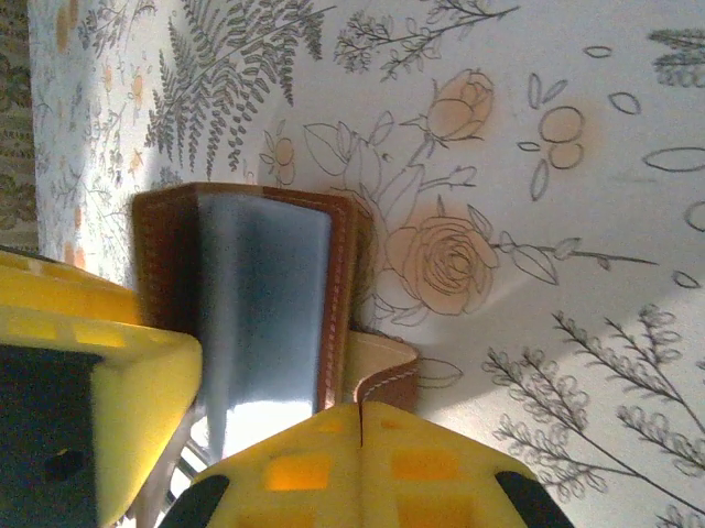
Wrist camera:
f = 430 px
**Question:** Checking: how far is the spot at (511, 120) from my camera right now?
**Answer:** Somewhere near 9.8 cm.

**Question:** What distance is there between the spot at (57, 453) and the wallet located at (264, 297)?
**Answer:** Just about 7.4 cm.

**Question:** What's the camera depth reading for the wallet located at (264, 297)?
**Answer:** Estimated at 14.0 cm.

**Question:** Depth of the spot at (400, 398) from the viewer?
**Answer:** The spot at (400, 398) sits about 11.4 cm away.

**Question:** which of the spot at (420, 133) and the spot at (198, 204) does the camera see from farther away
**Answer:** The spot at (198, 204) is more distant.

